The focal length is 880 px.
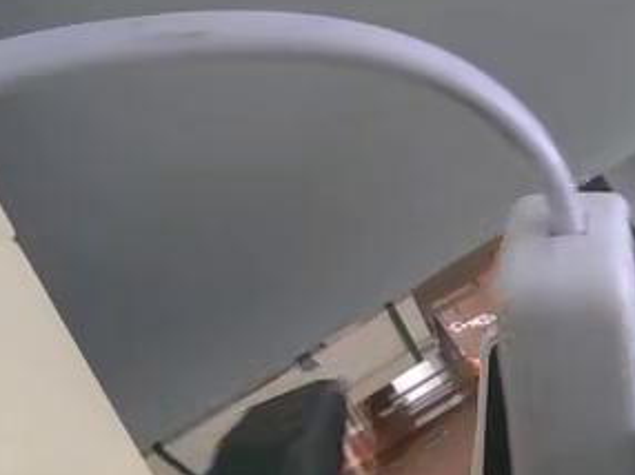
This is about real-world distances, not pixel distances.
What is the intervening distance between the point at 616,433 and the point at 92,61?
2.48 inches

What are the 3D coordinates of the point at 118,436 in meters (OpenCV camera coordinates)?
(-0.132, 0.135, 0.603)

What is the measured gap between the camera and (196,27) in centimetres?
7.8

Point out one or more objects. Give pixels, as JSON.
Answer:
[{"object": "thin white cord", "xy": [132, 47]}]

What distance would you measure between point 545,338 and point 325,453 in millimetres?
25

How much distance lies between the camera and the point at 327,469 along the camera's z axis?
0.085 m

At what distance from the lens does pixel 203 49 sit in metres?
0.079

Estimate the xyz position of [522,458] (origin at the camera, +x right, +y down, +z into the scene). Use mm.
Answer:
(23, 25, 95)

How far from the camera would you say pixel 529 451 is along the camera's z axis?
9.4 centimetres

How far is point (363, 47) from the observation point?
79 mm

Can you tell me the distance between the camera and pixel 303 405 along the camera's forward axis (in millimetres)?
94

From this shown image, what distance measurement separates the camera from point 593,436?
91 millimetres

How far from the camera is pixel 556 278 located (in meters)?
0.085
